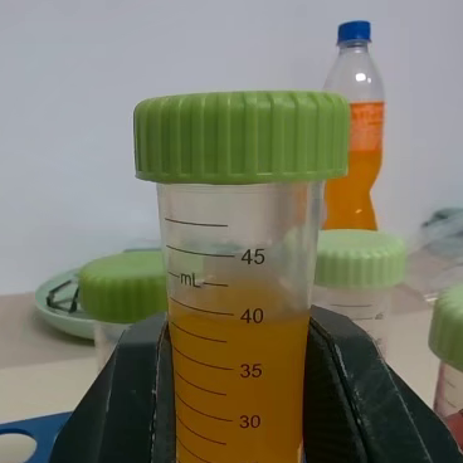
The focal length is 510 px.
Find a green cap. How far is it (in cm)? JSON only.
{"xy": [266, 135], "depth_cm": 6.9}
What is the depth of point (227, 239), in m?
0.078
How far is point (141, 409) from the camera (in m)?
0.067
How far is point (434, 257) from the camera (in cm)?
60.6
